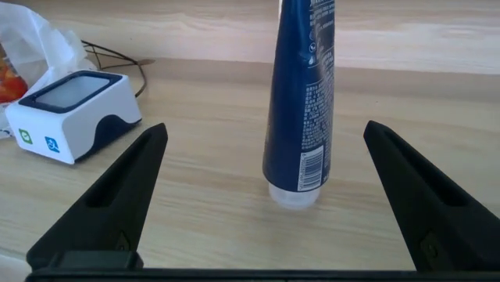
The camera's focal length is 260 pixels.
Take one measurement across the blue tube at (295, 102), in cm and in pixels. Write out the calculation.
Actual size: about 4.2 cm
Opposite edges: (270, 101), (333, 105)
Size in the image = sqrt((333 - 270)^2 + (105 - 101)^2) = 63 px
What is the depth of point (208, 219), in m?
0.23
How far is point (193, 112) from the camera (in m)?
0.39
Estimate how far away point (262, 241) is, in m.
0.21
